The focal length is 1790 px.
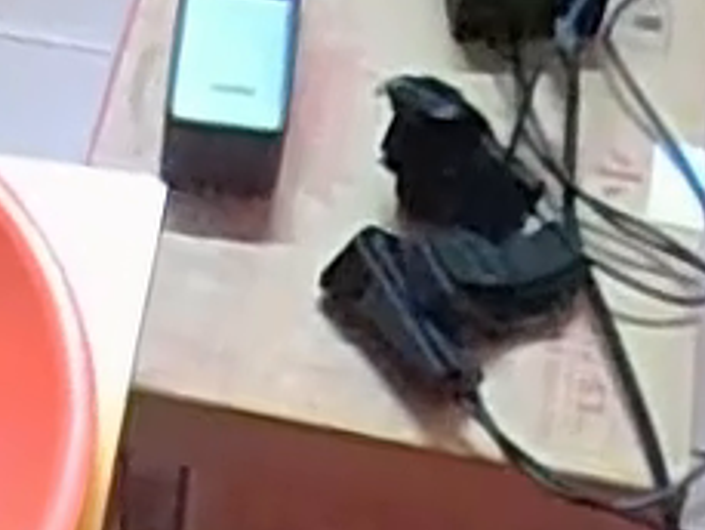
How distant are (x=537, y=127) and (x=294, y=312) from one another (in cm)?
14.3

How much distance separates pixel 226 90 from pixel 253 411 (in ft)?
0.446

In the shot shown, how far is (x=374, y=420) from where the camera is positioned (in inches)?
29.09

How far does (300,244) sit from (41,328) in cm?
37.2

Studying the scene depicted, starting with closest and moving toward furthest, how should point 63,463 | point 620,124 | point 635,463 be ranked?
point 63,463 < point 635,463 < point 620,124

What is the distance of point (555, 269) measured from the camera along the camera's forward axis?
0.770 metres

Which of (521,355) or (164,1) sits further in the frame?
(164,1)

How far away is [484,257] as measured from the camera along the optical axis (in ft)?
2.491

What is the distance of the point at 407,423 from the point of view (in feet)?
2.421

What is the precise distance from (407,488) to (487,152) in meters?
0.149

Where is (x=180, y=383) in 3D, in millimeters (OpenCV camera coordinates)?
(-71, 49, 736)

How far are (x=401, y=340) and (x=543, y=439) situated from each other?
72 millimetres

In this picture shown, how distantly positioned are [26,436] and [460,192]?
1.311ft

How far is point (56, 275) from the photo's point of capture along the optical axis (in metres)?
0.425

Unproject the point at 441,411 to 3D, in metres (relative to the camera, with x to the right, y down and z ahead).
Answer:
(0.036, 0.060, 0.737)

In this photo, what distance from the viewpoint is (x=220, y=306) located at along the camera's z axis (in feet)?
2.490

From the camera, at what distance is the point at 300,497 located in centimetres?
79.8

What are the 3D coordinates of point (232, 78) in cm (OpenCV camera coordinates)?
(-5.1, -8.0, 76.2)

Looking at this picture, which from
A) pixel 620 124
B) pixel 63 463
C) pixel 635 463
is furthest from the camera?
pixel 620 124

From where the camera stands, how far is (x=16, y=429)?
0.407m

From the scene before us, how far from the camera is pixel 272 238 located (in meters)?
0.785

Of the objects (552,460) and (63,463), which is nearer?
(63,463)
